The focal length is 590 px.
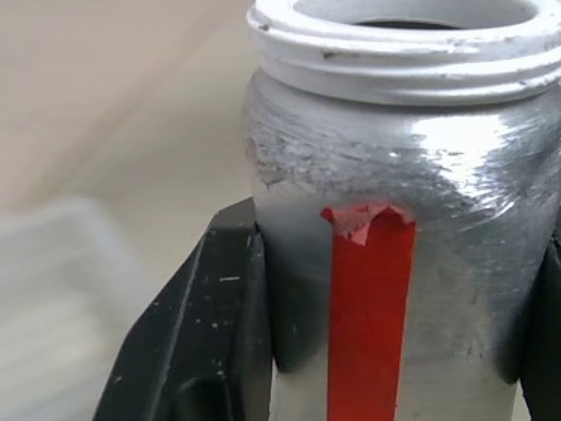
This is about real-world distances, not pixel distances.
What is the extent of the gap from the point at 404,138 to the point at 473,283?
0.78 inches

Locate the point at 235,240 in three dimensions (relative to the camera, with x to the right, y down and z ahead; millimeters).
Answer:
(-6, 4, 80)

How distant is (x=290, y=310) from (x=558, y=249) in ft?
0.12

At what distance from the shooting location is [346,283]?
0.07 m

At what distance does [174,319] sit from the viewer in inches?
2.74

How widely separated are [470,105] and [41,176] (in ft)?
1.09

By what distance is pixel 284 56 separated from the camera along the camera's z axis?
0.06 metres

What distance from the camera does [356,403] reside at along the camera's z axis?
75mm

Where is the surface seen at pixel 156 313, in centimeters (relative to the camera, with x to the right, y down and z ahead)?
(-1.4, 1.2, 7.1)

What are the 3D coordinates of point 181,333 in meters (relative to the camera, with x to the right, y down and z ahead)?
(-0.011, 0.013, 0.067)

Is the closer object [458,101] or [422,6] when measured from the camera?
[458,101]

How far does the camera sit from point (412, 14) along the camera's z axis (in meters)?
0.08

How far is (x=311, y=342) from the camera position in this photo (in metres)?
0.08

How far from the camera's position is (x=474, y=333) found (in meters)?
0.07

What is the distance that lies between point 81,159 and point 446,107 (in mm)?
336

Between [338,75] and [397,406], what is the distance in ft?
0.14

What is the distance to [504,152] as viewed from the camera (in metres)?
0.06

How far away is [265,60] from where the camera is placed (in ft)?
0.22

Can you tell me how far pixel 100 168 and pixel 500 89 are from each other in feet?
1.07
